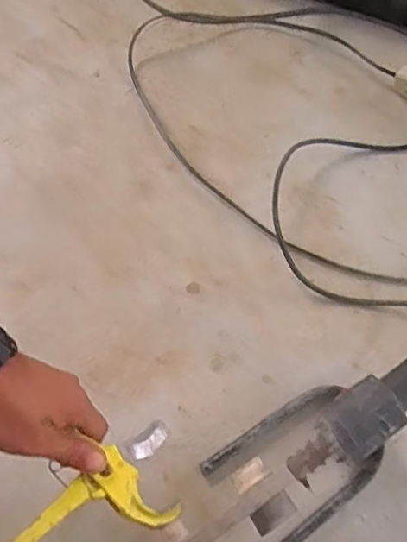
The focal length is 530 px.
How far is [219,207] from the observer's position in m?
0.668

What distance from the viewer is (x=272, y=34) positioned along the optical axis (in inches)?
31.03

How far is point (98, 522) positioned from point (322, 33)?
713 millimetres

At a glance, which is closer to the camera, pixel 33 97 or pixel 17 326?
pixel 17 326

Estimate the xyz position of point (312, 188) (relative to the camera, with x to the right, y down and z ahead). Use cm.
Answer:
(14.2, -10.8, 67.9)

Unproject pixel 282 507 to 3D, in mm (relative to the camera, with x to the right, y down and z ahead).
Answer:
(64, 189, 439)

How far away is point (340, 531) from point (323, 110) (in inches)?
20.38

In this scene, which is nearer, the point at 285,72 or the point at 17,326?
the point at 17,326

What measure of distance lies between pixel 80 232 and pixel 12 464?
261 mm

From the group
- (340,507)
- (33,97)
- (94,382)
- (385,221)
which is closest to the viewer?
(340,507)

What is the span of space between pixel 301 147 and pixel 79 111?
31.3cm

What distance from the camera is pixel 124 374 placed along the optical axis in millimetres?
592

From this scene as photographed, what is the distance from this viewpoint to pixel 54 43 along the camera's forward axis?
786 mm

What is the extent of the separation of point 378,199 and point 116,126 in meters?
0.368

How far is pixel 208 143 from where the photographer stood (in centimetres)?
71.3

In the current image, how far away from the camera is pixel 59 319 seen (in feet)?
2.039

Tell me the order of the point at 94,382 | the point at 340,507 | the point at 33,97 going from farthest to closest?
the point at 33,97 → the point at 94,382 → the point at 340,507

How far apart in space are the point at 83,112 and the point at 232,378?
424 mm

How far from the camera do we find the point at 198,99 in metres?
0.741

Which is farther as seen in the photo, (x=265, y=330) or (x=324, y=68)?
(x=324, y=68)

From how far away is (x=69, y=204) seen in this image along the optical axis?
678 mm

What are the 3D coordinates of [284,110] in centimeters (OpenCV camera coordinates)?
(11.4, -22.6, 72.8)

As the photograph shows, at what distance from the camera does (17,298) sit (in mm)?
635
